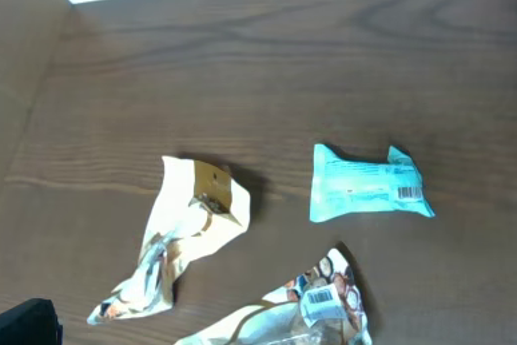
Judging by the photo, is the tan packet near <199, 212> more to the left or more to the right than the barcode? Left
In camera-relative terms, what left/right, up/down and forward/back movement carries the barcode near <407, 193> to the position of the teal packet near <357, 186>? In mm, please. Left by 47 millimeters, up by 6 millimeters, forward by 15 millimeters
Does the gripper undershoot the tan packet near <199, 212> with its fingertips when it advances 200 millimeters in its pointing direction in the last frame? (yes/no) Yes
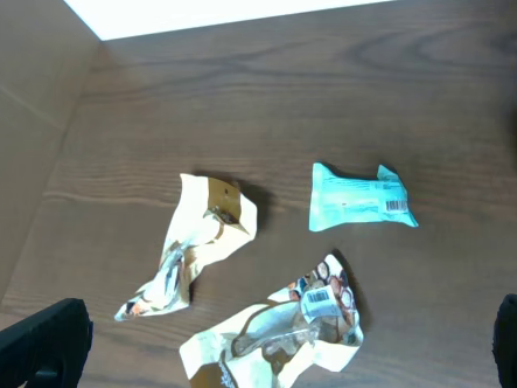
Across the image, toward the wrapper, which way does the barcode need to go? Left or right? Left
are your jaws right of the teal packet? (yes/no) No
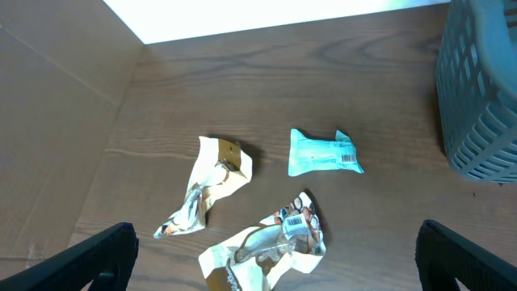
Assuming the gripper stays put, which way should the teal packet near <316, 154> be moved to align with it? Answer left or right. Left
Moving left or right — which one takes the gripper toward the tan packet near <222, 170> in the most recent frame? Left
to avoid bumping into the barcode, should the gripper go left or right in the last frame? Left
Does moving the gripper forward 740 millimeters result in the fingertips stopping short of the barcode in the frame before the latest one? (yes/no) No
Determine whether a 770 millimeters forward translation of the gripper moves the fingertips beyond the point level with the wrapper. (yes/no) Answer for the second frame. Yes
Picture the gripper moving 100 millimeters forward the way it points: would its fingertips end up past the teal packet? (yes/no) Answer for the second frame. No
